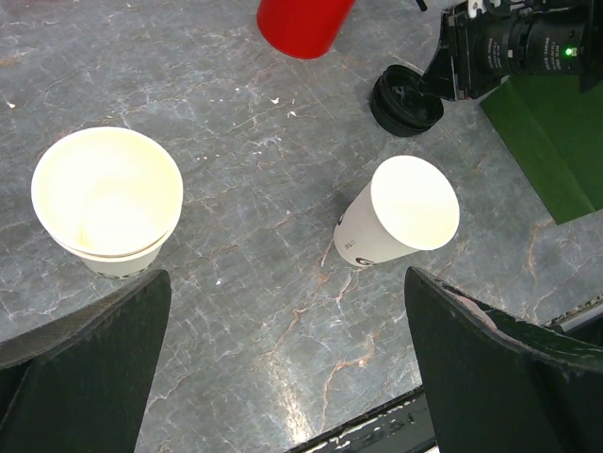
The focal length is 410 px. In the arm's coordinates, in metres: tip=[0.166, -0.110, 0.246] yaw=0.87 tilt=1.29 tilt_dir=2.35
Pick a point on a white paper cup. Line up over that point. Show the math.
White paper cup: pixel (399, 221)
Going straight down, the gripper lands at: (203, 348)
Gap right in the image ≈ 0.145 m
Gap up in the image ≈ 0.098 m
Image right, in the arm's axes = (cos(yaw), sin(yaw)) = (cos(0.87), sin(0.87)) = (0.645, 0.764)
Image up, in the arm's axes = (-sin(yaw), cos(yaw)) = (-0.764, 0.645)
Move = gap right · image right + gap up · image up = 0.145 · (0.645, 0.764) + 0.098 · (-0.764, 0.645) = (0.019, 0.174) m
New position = tip + move = (0.166, -0.110) + (0.019, 0.174) = (0.185, 0.064) m
Length of the move = √(0.019² + 0.174²) = 0.175 m
Lined up before the move (within 0.02 m)? 0.175 ≥ 0.02, so no
